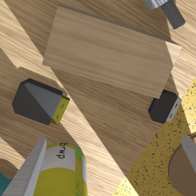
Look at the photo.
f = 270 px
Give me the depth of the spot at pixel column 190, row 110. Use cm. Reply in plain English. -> The range from the camera to the spot at pixel column 190, row 110 is 28.0 cm.
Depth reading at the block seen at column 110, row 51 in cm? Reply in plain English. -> The range from the camera to the block seen at column 110, row 51 is 22.2 cm.
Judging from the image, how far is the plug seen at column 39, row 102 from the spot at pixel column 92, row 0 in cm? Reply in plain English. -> Taking depth into account, the plug seen at column 39, row 102 and the spot at pixel column 92, row 0 are 10.3 cm apart.
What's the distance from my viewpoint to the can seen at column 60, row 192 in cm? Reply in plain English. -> The picture puts the can seen at column 60, row 192 at a depth of 21.5 cm.
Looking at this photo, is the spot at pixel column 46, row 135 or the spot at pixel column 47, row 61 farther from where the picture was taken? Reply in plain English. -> Looking at the spot at pixel column 46, row 135 and the spot at pixel column 47, row 61, the one further back is the spot at pixel column 46, row 135.
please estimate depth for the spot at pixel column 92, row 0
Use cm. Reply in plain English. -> The estimated depth of the spot at pixel column 92, row 0 from the camera is 23.1 cm.
